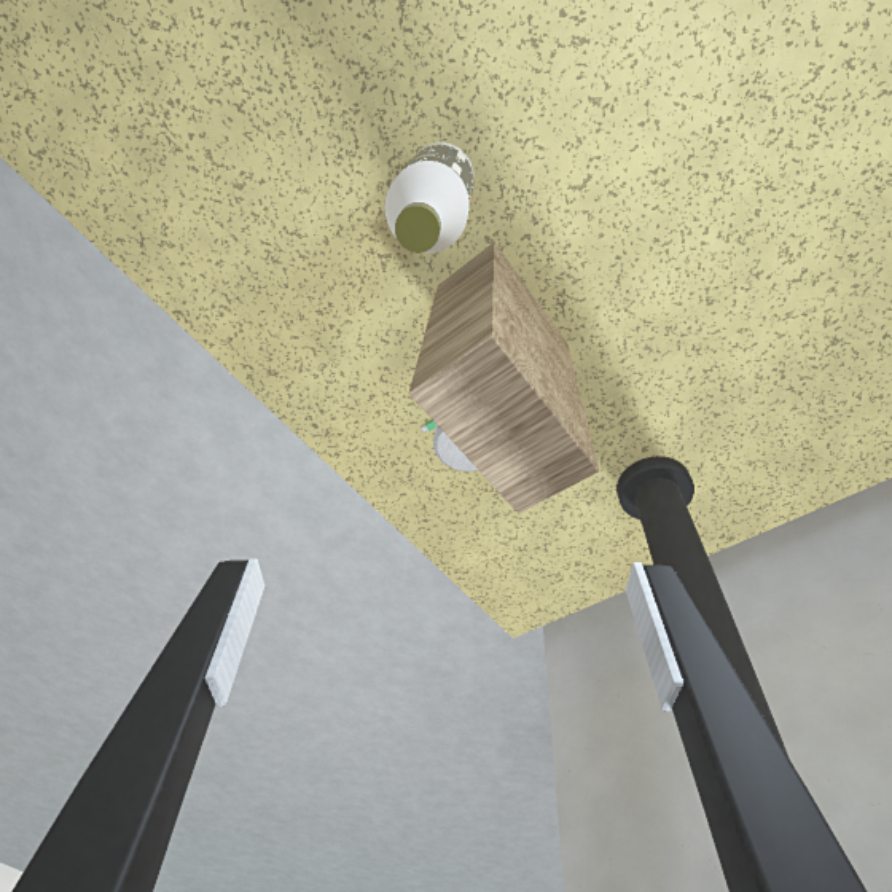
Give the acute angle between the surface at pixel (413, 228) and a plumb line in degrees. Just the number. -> 90
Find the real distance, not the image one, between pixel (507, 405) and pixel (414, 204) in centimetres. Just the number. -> 15
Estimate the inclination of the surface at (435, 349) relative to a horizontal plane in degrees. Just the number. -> 90
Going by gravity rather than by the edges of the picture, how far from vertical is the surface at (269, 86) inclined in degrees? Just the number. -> 90
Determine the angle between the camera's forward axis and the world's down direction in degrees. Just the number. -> 34
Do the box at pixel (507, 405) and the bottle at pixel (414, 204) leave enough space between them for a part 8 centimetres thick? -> No
